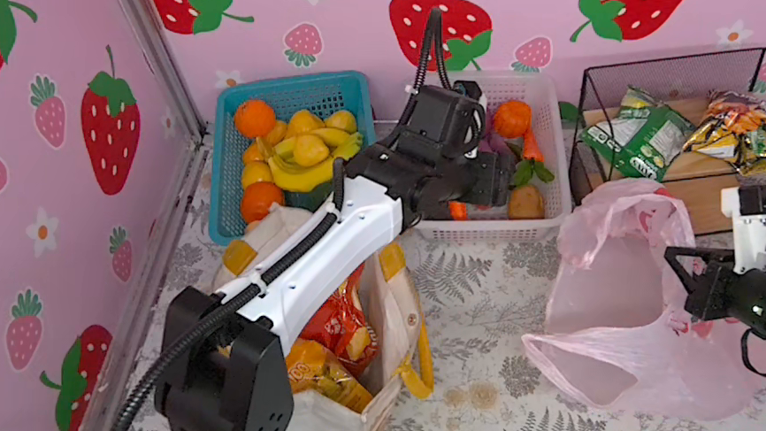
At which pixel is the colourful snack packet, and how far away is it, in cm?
(754, 134), 92.4 cm
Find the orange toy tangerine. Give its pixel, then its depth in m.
(256, 119), 1.149 m
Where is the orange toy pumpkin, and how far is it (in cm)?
(513, 119), 117.0 cm
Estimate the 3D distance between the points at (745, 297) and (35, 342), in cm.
85.6
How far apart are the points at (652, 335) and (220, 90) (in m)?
0.892
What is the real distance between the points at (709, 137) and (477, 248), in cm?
40.1
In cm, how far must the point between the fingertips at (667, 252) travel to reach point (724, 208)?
10.3
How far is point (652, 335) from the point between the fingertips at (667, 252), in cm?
10.5
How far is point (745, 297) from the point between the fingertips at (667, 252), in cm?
12.5
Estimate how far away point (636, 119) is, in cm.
96.9
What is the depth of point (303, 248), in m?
0.539
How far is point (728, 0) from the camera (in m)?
1.084
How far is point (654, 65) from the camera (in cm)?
99.7
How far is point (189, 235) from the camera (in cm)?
108.7
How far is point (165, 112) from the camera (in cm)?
119.7
